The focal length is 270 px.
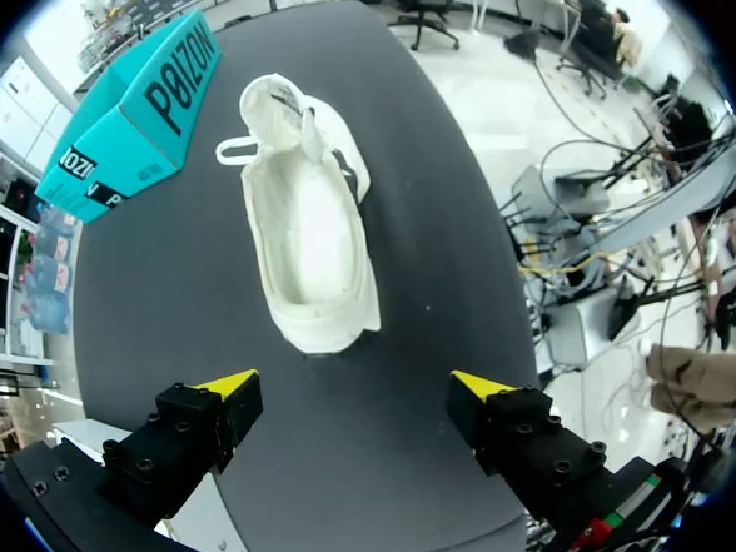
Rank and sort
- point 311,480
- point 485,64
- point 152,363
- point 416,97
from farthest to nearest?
1. point 485,64
2. point 416,97
3. point 152,363
4. point 311,480

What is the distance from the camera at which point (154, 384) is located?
8.95 inches

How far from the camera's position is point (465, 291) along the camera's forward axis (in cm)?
25.6

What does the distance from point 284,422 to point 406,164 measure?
0.312 meters

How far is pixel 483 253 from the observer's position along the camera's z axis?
26.5 centimetres

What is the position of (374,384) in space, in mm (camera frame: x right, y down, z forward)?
(7, 103, 235)

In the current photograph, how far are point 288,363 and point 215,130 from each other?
0.355 metres

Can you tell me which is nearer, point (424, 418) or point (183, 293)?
point (424, 418)

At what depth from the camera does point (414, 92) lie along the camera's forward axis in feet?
1.070

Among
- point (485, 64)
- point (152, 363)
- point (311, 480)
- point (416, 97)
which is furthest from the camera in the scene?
point (485, 64)

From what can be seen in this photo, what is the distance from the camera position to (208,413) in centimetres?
6.0

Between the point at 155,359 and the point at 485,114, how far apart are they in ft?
5.870

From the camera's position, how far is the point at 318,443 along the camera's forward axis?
0.220 metres

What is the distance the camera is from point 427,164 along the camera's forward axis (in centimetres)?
29.1

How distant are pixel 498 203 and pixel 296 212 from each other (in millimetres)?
1051

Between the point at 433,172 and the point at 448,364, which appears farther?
the point at 433,172

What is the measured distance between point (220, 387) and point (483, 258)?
0.862ft

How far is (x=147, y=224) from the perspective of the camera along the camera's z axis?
0.911ft

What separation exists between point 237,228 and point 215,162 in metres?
0.122

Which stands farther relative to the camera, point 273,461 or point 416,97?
point 416,97

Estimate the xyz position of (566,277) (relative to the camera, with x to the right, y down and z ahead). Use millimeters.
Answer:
(796, 6, 842)

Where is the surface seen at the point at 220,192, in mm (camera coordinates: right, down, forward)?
(-185, -106, 285)

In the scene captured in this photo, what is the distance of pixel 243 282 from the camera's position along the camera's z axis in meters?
0.258
